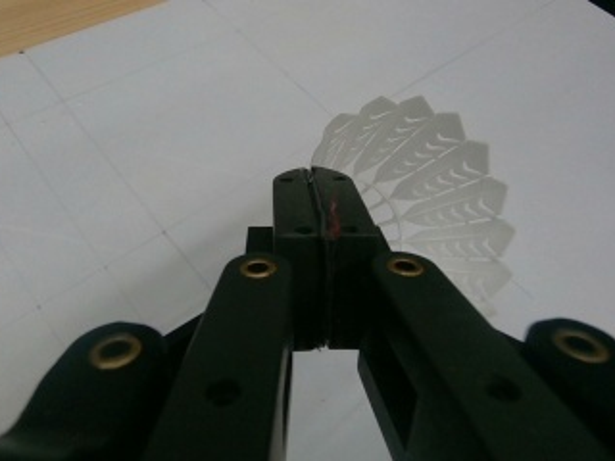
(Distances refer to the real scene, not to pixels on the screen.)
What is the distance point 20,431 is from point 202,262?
14.4cm

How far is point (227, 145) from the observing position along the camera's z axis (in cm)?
22.5

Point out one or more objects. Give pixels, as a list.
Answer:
- white shuttlecock (437,193)

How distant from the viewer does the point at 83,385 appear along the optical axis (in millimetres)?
53

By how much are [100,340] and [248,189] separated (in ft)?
0.514

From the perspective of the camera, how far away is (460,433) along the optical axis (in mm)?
51

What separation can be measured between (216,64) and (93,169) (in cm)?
10.2

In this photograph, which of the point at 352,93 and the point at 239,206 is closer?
the point at 239,206

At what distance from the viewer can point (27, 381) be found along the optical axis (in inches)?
6.03

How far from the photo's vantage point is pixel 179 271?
185 mm

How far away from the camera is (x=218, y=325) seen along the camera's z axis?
64mm

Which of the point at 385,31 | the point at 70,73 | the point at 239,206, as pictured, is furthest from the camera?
the point at 385,31

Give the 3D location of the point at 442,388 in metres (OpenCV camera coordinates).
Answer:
(0.018, 0.021, 0.055)

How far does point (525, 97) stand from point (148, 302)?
27.1 centimetres

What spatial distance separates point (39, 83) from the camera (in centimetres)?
22.4

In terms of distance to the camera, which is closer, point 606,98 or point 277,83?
point 277,83

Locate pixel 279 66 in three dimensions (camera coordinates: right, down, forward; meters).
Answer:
(-0.018, -0.104, 0.262)

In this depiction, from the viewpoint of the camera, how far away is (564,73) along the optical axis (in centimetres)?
30.7
